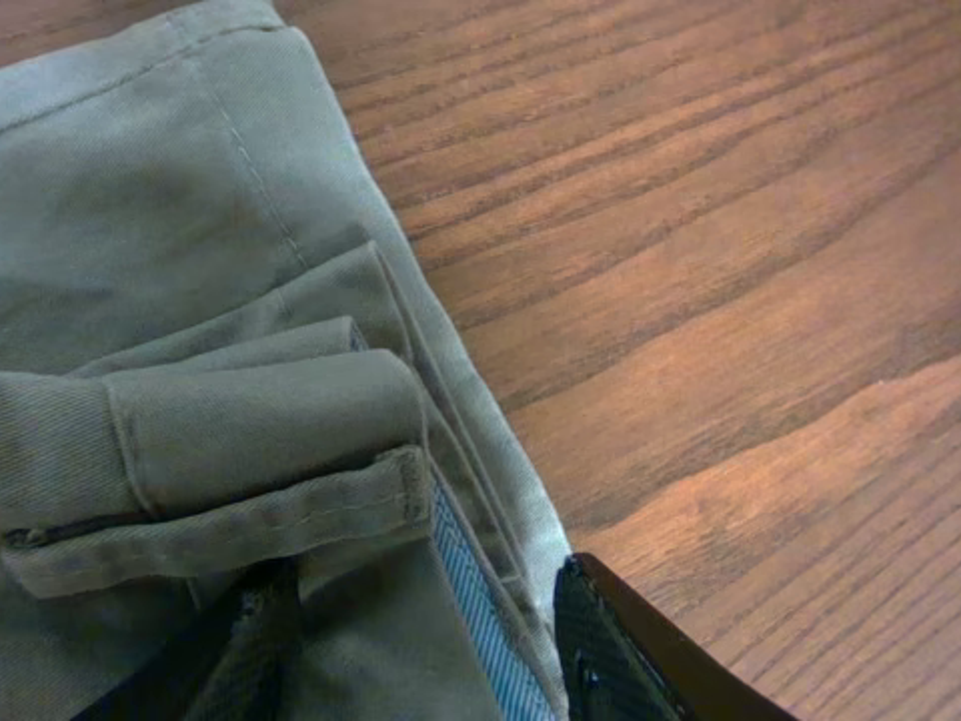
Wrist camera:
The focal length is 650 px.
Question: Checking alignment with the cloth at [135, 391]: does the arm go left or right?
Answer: I'm going with left.

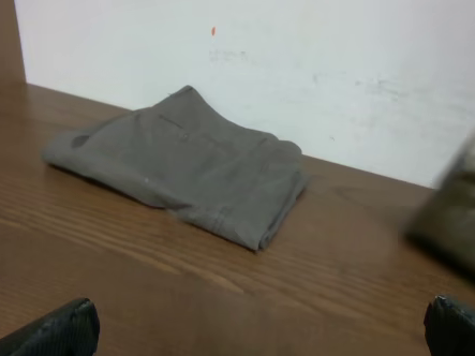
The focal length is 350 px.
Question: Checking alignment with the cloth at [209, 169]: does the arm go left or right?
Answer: I'm going with left.

